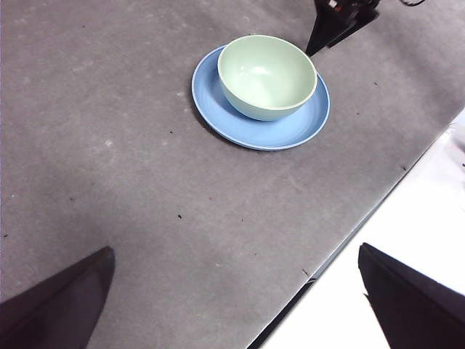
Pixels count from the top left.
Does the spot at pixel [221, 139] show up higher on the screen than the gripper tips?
Yes

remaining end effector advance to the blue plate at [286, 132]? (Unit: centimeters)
34.6 cm

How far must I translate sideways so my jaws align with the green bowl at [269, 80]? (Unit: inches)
Right: 1.9 in

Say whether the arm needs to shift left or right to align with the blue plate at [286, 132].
Right

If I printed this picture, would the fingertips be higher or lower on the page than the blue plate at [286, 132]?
Lower

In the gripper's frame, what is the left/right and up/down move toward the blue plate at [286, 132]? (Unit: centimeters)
Right: 6.7 cm and down: 3.5 cm

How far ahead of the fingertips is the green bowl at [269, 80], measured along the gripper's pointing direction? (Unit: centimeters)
42.3 cm

